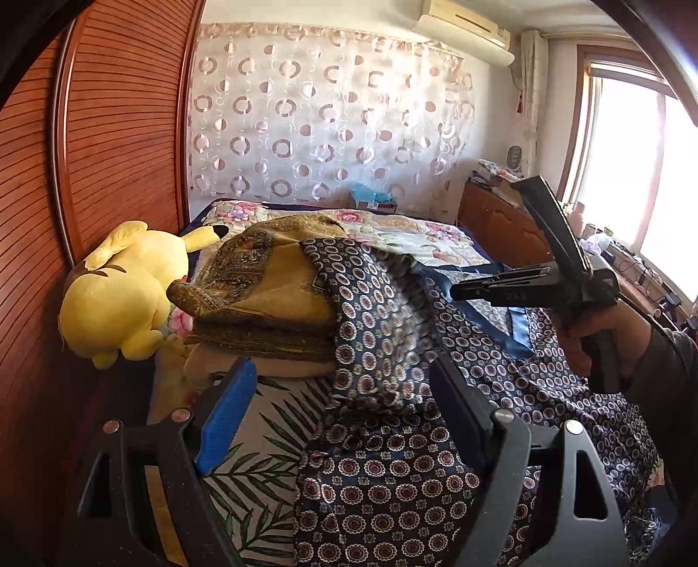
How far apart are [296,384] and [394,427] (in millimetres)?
94

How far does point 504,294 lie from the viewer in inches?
8.00

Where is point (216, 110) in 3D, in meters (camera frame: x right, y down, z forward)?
(-0.943, -1.368, 1.512)

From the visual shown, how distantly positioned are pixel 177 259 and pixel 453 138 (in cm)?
222.6

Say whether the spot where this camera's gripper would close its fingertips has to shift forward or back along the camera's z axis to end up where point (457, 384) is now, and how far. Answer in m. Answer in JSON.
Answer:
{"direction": "back", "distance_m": 0.046}

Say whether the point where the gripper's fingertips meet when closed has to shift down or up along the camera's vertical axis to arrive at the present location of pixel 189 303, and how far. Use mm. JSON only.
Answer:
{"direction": "up", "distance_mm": 26}

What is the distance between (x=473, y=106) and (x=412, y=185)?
97.0 cm

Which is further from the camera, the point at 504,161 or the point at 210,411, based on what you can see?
the point at 504,161

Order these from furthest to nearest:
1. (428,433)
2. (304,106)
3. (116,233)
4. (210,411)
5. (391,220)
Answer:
1. (304,106)
2. (391,220)
3. (116,233)
4. (428,433)
5. (210,411)

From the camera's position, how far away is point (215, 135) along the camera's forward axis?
1632 millimetres

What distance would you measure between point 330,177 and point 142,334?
1.903 metres

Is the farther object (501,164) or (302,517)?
(501,164)

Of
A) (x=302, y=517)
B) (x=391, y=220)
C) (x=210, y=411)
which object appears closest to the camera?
(x=210, y=411)

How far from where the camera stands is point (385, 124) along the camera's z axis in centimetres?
178.7

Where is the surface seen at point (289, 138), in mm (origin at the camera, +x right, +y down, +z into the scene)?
(-393, -1164, 1758)

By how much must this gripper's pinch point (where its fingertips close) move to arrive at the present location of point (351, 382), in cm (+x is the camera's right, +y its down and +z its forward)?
(0.7, 3.2, 6.3)

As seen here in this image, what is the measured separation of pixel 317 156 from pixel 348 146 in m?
0.251

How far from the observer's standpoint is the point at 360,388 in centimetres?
19.6

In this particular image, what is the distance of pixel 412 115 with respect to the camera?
68.80 inches

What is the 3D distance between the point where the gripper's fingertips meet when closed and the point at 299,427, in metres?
0.103

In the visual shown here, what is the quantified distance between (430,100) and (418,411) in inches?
90.21

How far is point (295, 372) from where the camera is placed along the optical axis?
23.4cm

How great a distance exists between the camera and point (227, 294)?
266mm

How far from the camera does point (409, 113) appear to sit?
5.696 feet

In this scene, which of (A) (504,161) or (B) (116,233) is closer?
(B) (116,233)

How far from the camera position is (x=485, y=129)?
183.9 centimetres

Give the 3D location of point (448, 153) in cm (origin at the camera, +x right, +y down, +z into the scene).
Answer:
(90.1, -118.9, 194.2)
